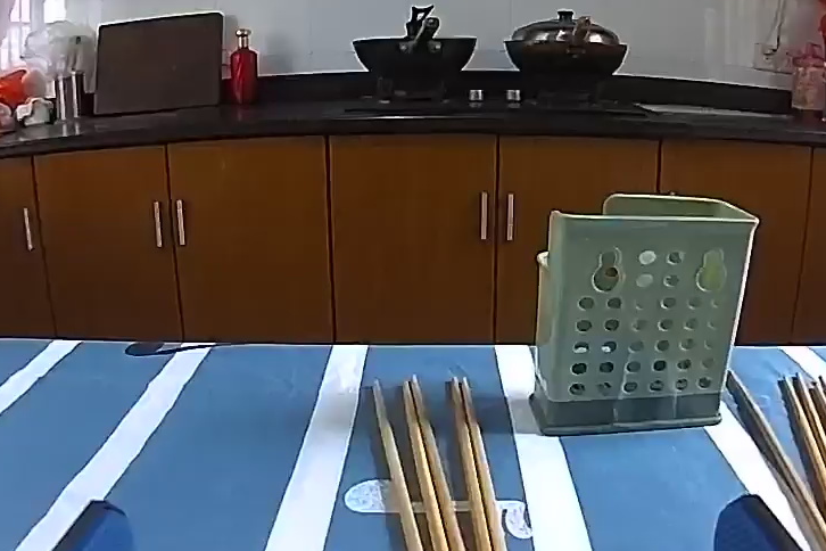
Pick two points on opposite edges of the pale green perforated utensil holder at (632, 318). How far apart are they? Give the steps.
Physical size ≈ 15.5 cm
Edges: (637, 428), (652, 194)
Apparent size = √((652 - 637)² + (428 - 194)²) = 234 px
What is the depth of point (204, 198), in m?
1.53
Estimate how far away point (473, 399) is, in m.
0.48
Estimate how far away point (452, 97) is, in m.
1.71
